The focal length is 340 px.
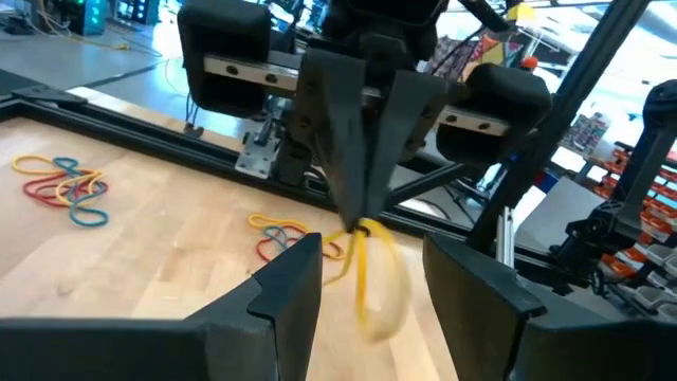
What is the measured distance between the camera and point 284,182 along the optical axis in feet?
1.754

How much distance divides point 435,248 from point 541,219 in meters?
3.933

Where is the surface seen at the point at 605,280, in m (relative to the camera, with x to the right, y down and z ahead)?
(2.285, 0.752, 2.931)

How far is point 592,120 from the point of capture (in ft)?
11.366

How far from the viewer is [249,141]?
601mm

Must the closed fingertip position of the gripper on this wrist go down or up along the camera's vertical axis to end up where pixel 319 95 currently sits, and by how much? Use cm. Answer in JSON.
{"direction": "up", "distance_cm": 6.5}

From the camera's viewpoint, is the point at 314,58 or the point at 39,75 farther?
the point at 39,75

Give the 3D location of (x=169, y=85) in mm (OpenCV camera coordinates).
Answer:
(-1738, -1102, 3450)

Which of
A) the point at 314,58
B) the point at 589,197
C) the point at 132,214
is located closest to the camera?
the point at 314,58

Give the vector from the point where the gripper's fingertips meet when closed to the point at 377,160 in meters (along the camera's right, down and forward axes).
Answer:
(0.006, -0.034, 0.041)

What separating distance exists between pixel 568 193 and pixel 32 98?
392.9 cm

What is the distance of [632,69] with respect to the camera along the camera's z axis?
10.748 ft

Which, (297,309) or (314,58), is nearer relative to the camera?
(297,309)

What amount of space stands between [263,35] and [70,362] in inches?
6.13

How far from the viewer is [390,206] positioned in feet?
1.887

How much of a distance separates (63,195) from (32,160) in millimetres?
76

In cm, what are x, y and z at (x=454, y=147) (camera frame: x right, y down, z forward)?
(7.0, -2.9, 21.3)

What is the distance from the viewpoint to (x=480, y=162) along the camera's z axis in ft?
0.698

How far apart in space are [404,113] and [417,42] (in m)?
0.049

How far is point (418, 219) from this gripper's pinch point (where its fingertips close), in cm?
54.5

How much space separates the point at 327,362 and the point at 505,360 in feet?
0.875

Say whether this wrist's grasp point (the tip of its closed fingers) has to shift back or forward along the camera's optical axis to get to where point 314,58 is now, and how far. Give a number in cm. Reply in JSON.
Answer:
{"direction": "forward", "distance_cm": 4.4}

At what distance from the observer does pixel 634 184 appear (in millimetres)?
625

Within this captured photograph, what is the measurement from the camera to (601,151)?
338.1 centimetres

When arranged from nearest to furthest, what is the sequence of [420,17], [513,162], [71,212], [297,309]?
[297,309]
[420,17]
[71,212]
[513,162]

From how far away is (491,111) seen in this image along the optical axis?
19.3 cm

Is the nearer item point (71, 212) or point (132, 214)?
point (71, 212)
